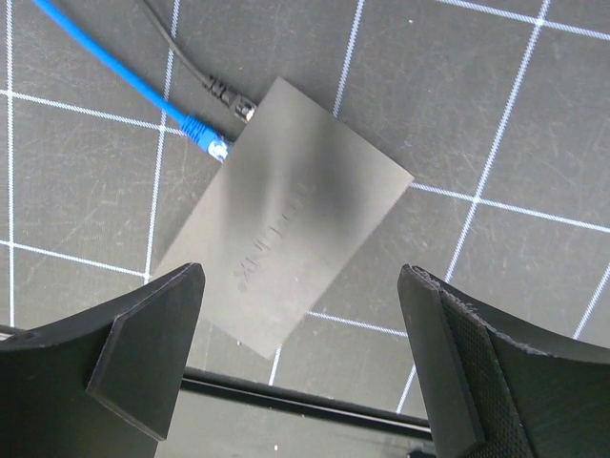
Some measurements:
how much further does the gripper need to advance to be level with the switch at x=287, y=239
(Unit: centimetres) 6.4 centimetres.
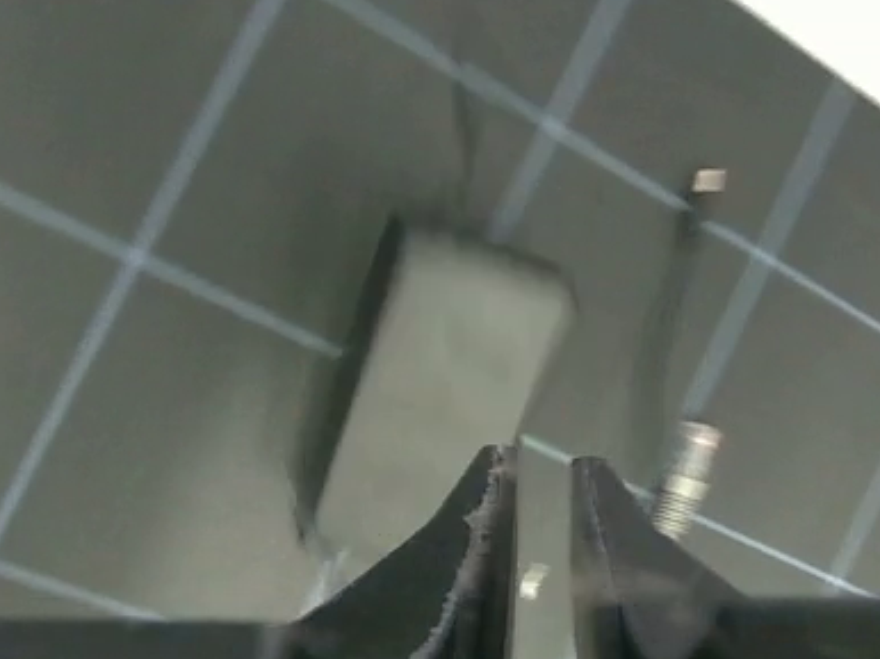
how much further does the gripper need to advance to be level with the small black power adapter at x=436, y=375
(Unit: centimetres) 12.3 centimetres.
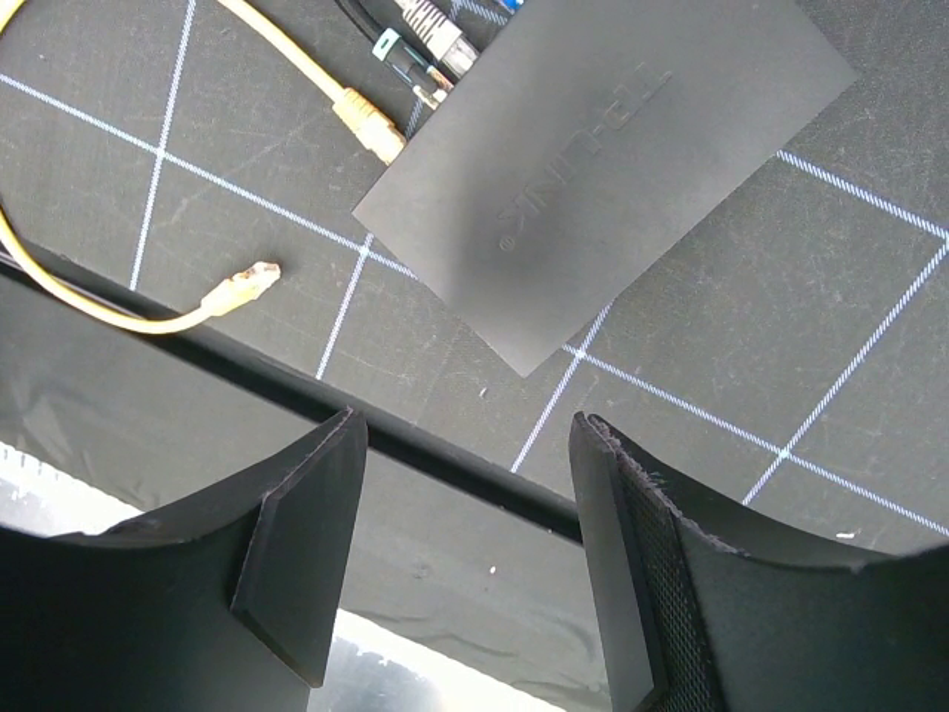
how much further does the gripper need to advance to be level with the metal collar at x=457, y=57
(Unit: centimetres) 14.1 centimetres.
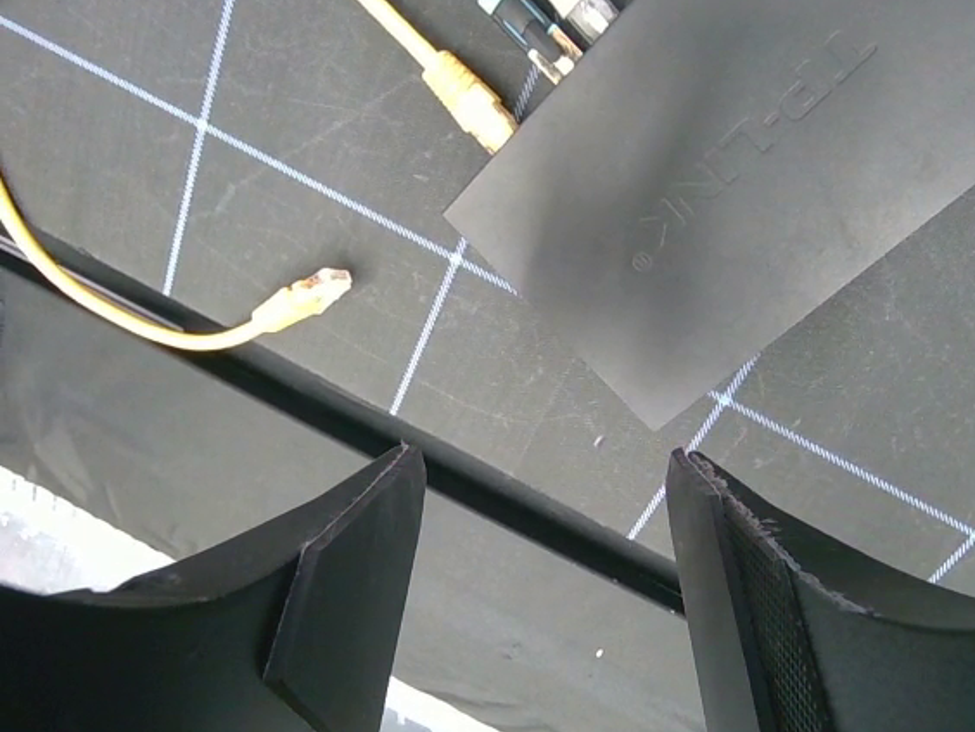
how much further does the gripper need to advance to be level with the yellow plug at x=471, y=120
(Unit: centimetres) 11.2 centimetres.
